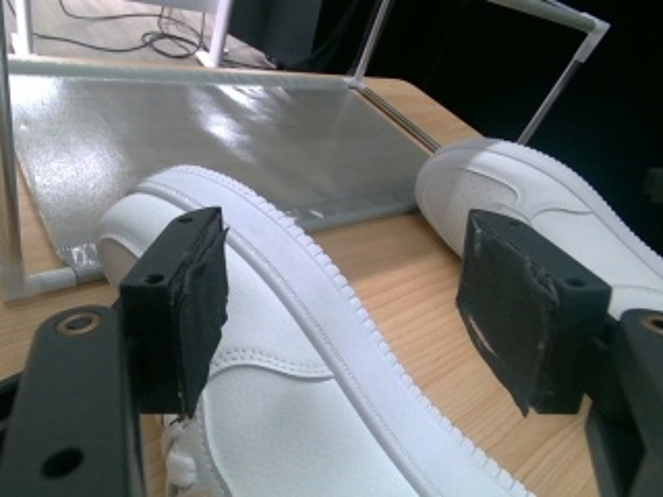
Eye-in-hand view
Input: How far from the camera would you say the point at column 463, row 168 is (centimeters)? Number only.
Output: 37.7
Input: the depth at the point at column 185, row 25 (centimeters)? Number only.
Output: 231.7
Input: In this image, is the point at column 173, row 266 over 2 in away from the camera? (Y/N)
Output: Y
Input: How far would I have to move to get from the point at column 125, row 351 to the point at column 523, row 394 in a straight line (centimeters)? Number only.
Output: 7.1
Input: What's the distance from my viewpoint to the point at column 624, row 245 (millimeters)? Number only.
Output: 331
